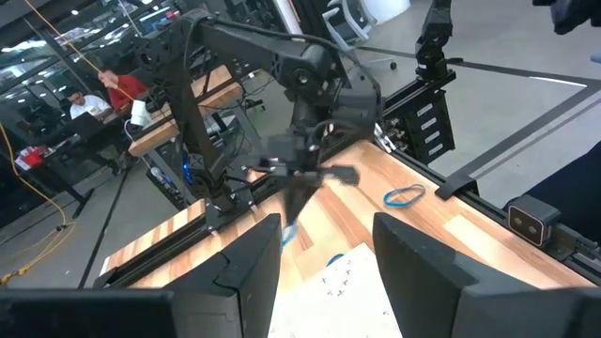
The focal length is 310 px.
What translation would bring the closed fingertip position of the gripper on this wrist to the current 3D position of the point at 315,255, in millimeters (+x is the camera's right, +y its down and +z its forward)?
(11, 126, 417)

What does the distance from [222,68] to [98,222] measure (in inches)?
109.95

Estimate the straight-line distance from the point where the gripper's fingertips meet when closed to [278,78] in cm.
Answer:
36.3

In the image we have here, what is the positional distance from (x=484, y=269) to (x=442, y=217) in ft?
1.456

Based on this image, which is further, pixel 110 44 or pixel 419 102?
pixel 110 44

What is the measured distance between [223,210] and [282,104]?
9.758 ft

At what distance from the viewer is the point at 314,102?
444 mm

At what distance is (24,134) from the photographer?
4.086 m

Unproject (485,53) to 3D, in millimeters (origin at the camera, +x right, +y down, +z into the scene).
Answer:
(1597, -1030, 2624)

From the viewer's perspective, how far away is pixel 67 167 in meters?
4.568

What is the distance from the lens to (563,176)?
25.75 inches

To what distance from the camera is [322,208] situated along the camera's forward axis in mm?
613

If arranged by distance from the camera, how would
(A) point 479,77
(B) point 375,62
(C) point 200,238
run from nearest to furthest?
1. (C) point 200,238
2. (A) point 479,77
3. (B) point 375,62

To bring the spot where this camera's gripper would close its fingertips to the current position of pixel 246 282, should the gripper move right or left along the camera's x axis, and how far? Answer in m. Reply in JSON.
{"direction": "left", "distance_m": 0.022}

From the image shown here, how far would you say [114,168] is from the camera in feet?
15.776

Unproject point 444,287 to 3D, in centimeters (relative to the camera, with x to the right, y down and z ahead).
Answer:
(2.9, 2.4, 6.3)

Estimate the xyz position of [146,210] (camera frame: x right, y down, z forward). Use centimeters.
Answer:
(-170.2, 42.2, 331.2)

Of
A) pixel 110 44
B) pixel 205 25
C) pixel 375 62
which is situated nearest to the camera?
pixel 205 25

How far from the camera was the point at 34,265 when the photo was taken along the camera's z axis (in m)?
3.560

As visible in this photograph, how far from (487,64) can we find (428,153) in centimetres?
218.5

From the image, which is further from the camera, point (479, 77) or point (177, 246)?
point (479, 77)

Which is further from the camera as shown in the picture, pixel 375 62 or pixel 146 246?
pixel 375 62

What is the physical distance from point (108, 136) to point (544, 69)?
5236mm

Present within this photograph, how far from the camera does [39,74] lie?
3.911 m

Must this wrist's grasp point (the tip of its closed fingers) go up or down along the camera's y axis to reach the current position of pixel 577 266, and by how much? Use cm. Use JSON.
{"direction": "down", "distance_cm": 8.6}

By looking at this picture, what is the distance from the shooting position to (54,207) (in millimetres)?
4797

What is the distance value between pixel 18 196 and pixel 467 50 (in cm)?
625.1
